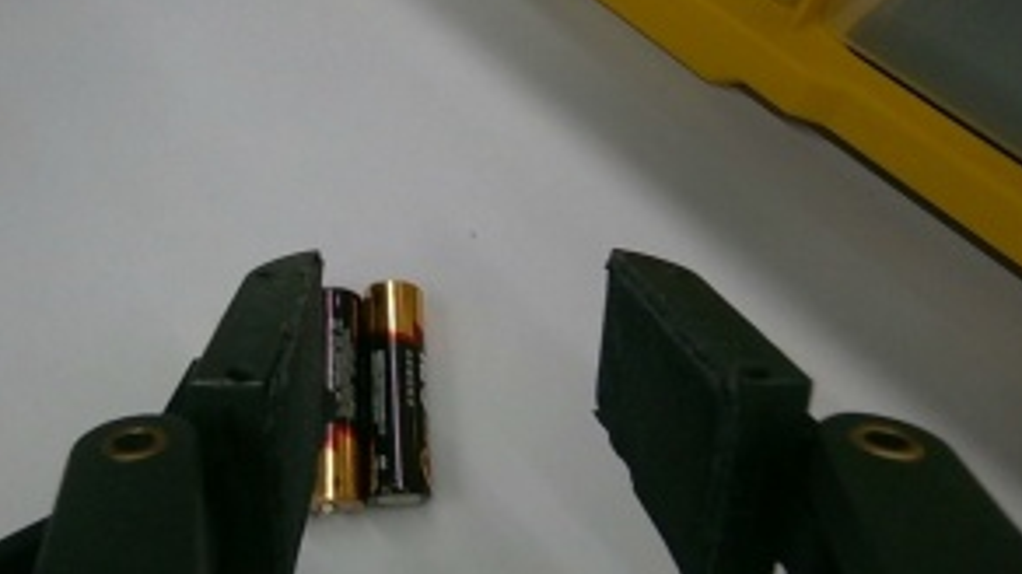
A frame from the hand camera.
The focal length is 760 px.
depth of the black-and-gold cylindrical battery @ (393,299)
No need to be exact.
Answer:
around 17 centimeters
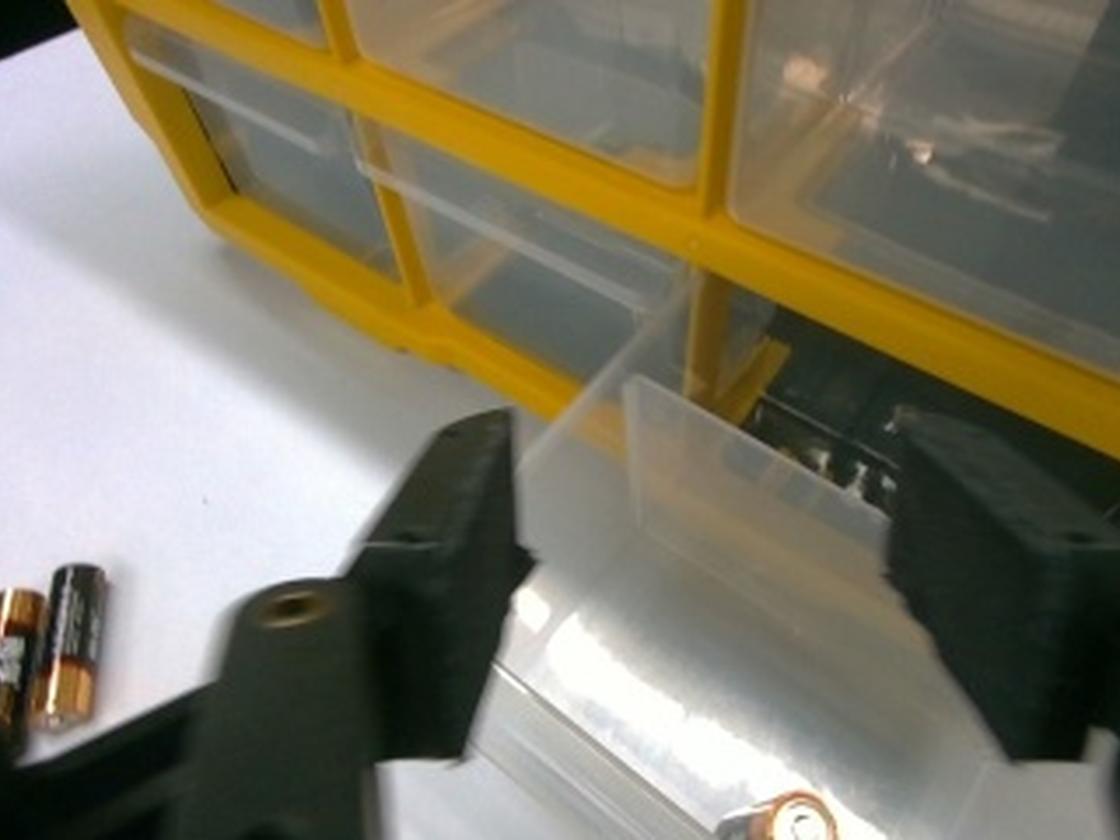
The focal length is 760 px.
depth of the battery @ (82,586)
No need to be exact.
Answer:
around 23 centimeters
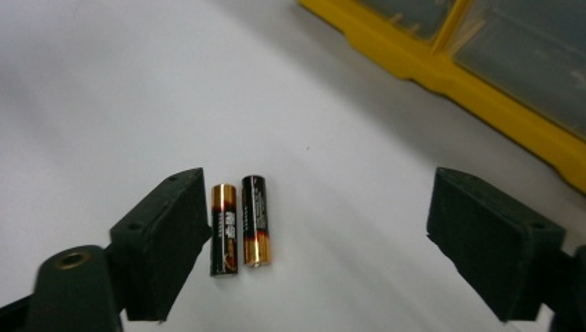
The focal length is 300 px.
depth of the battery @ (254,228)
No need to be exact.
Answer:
around 16 centimeters
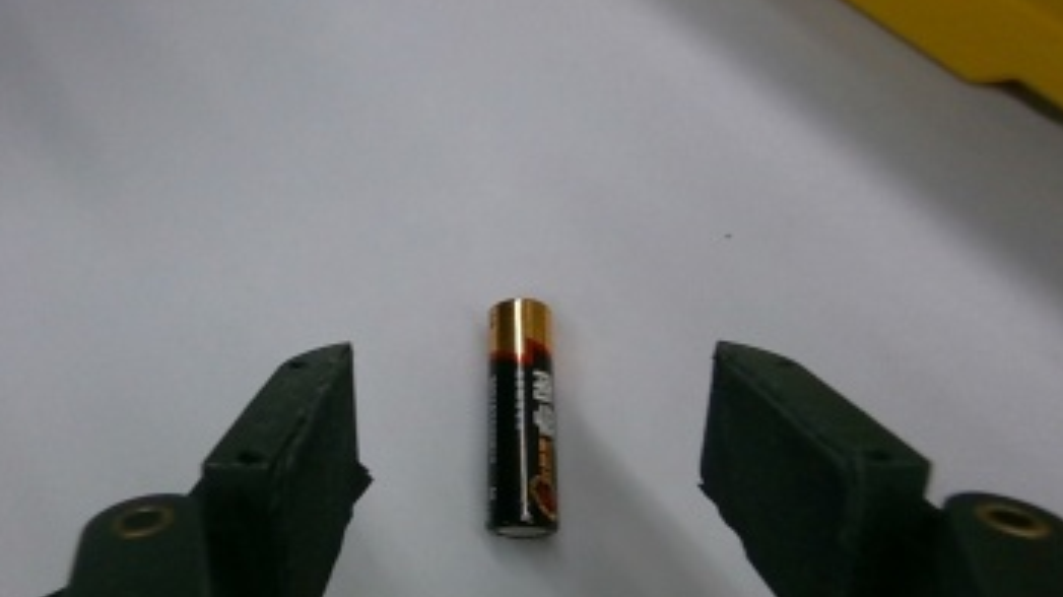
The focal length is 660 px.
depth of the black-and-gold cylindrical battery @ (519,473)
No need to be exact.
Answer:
around 13 centimeters
